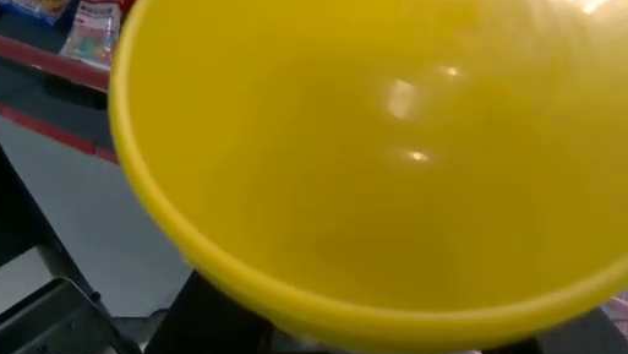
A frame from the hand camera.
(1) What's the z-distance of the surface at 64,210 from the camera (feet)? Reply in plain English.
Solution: The distance between the lens and the surface at 64,210 is 4.0 ft.
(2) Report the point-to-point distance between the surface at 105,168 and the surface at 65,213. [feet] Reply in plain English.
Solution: The surface at 105,168 and the surface at 65,213 sit about 0.6 ft from each other.
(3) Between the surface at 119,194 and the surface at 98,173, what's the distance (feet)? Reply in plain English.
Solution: Measured point to point, the surface at 119,194 and the surface at 98,173 are 0.3 ft apart.
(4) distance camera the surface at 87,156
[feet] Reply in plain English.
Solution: The surface at 87,156 has a depth from the camera of 4.1 ft.
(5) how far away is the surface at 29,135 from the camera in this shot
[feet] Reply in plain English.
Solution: Seen from the camera, the surface at 29,135 lies at a depth of 4.3 ft.
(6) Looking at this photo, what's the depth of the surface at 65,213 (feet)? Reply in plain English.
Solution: The picture puts the surface at 65,213 at a depth of 4.0 ft.
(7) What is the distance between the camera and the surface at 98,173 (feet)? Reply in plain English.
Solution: Looking through the camera, the surface at 98,173 is about 4.0 ft away.
